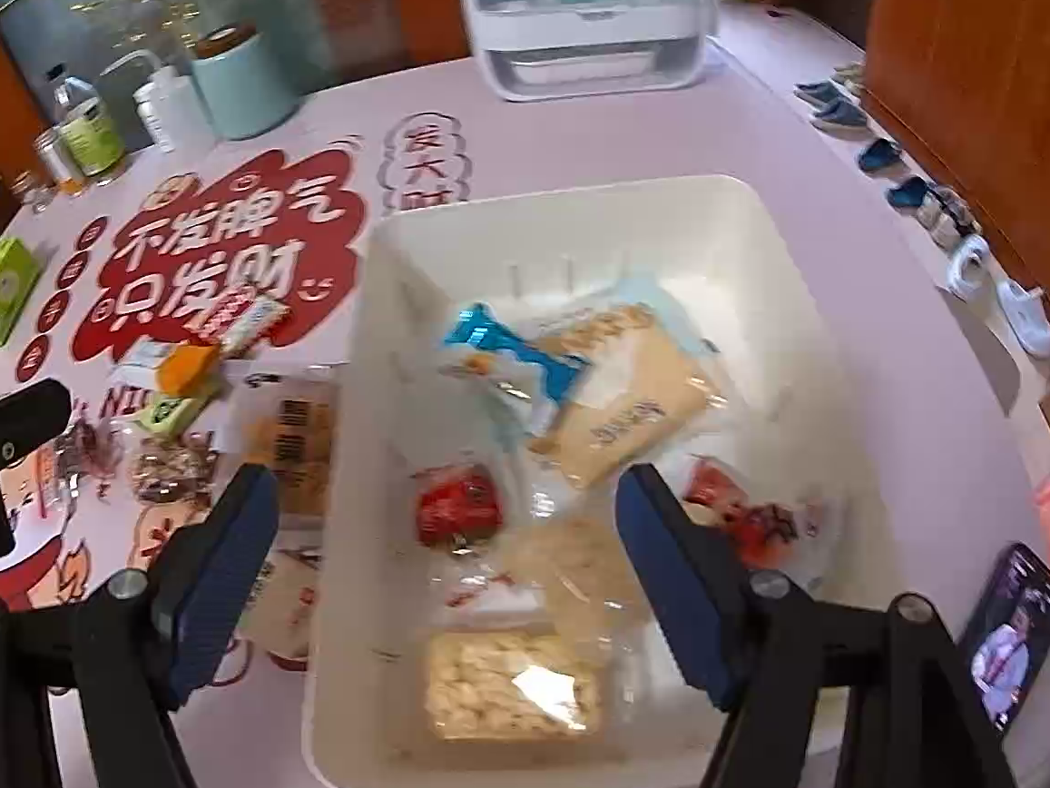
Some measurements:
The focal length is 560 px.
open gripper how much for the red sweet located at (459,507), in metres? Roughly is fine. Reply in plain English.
To fit around the red sweet located at (459,507), the fingers should spread 0.05 m.
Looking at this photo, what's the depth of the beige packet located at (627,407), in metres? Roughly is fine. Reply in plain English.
From the viewpoint of this photo, the beige packet located at (627,407) is 0.29 m away.
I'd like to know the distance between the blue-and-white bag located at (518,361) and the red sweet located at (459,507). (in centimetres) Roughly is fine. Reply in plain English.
The blue-and-white bag located at (518,361) and the red sweet located at (459,507) sit about 8 cm from each other.
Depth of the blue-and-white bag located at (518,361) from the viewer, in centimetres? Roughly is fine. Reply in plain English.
Seen from the camera, the blue-and-white bag located at (518,361) lies at a depth of 29 cm.
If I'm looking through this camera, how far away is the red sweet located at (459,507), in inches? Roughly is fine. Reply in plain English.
The camera is separated from the red sweet located at (459,507) by 11 in.
